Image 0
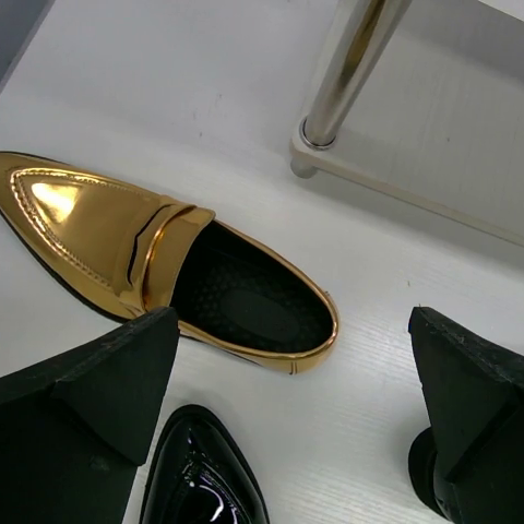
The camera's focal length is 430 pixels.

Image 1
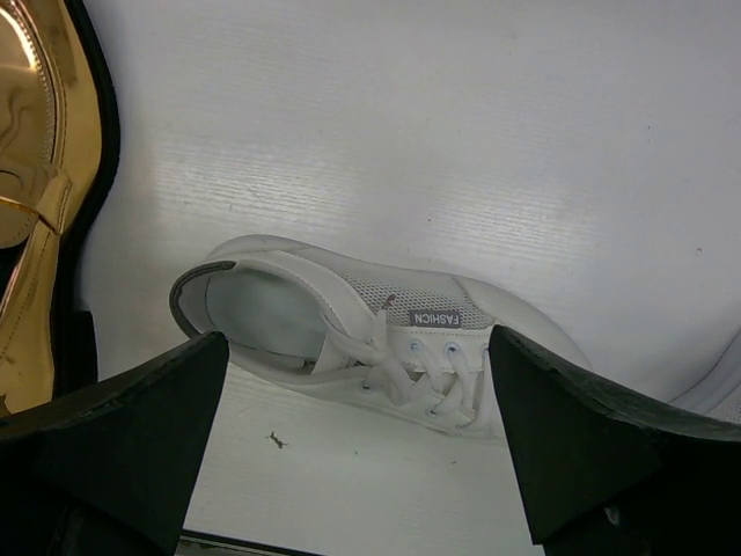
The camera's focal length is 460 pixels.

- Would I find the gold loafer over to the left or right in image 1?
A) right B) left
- B
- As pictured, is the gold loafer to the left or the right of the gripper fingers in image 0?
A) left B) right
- A
